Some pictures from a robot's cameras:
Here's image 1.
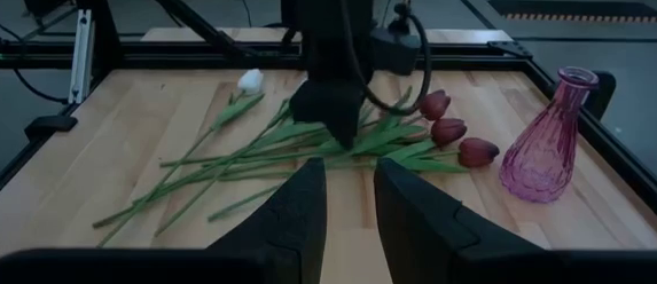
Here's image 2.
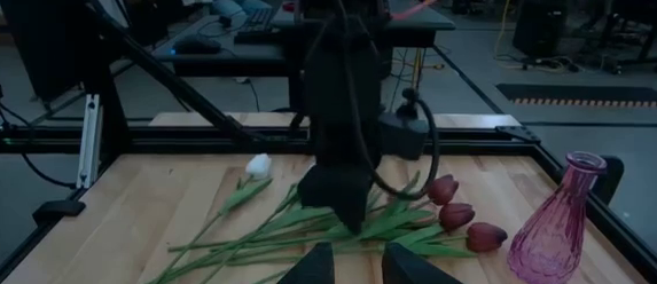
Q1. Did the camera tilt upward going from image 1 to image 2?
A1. yes

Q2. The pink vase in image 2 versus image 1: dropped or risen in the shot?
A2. dropped

